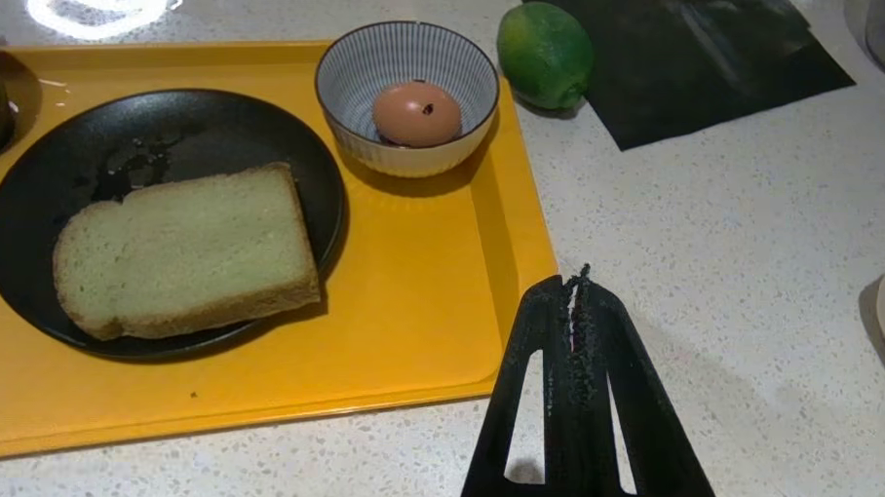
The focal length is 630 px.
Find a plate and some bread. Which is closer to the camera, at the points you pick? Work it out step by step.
Plate: at (165, 135), depth ≈ 41.8 cm
Bread: at (181, 259), depth ≈ 34.9 cm
Depths: 34.9 < 41.8
Closer to the camera: bread
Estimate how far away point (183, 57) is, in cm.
45.3
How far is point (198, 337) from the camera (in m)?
0.35
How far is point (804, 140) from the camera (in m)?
0.51
